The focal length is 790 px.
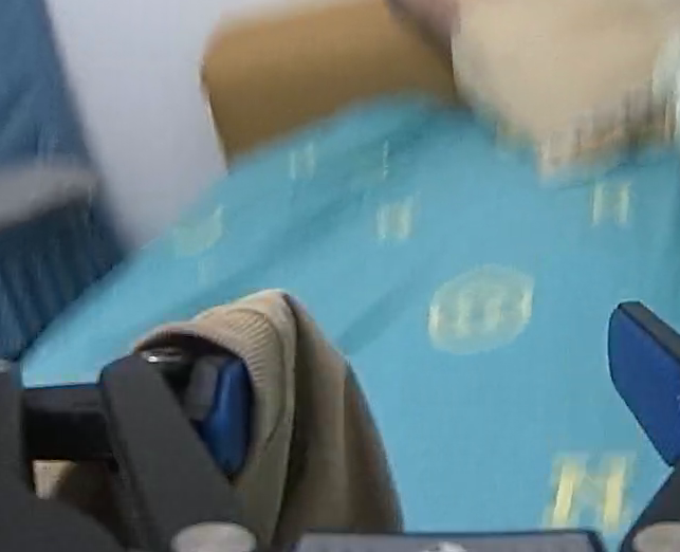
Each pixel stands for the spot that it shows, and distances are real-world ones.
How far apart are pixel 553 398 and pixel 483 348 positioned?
7.0 cm

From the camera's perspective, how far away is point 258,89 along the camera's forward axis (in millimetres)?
1207

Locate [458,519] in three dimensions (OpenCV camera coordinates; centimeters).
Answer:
(5.2, 11.6, 35.5)

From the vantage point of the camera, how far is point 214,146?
1.418 meters

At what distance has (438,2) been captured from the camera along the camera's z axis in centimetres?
89.4

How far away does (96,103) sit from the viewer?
1.500 metres

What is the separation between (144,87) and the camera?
4.748 feet

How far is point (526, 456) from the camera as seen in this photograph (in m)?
0.386

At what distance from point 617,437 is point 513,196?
347mm

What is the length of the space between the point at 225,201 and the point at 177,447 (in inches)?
28.55

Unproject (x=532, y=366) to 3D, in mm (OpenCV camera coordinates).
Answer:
(112, 55, 456)

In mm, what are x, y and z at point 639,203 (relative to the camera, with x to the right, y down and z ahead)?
(252, -57, 629)

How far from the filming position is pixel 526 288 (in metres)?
0.540

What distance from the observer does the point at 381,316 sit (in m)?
0.542

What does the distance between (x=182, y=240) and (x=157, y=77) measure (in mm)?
797

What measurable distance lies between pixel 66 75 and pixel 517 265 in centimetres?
121.4

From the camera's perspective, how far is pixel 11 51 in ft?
4.634
